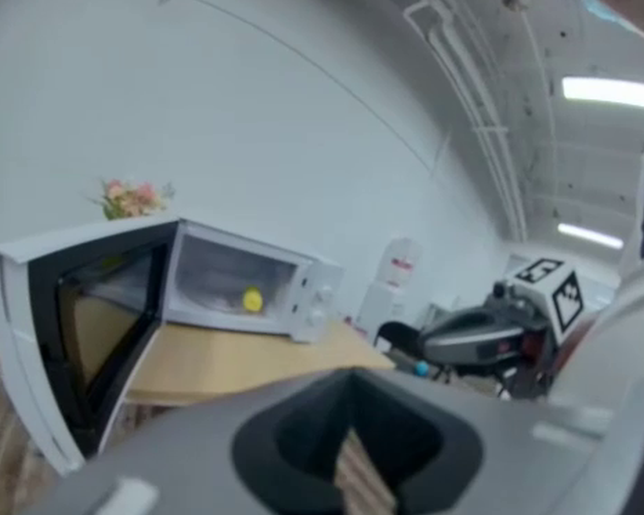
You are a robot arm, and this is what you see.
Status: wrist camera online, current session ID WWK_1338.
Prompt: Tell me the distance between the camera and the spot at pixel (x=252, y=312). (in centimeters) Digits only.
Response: 55.7

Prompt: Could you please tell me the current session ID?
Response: The current session ID is WWK_1338.

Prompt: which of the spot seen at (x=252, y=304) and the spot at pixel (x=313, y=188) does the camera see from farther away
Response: spot at pixel (x=313, y=188)

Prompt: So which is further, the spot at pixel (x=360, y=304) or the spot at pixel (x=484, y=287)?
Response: spot at pixel (x=484, y=287)

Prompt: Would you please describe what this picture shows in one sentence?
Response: A wide-angle view over a grey gripper shows an open white microwave on a wooden table with a round yellow object inside, flowers above it, and another device with black-and-white markers on the right.

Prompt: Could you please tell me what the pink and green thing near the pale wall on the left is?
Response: A bunch of flowers

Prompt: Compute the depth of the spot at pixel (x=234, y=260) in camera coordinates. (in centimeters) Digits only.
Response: 71.1

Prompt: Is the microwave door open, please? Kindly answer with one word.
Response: Yes

